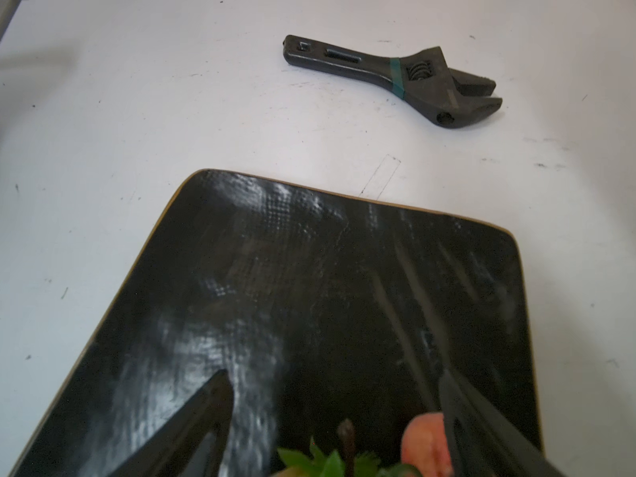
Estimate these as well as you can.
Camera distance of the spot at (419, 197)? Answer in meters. 0.183
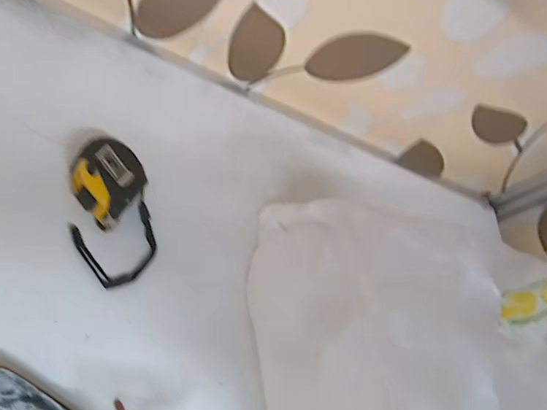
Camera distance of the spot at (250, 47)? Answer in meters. 0.608
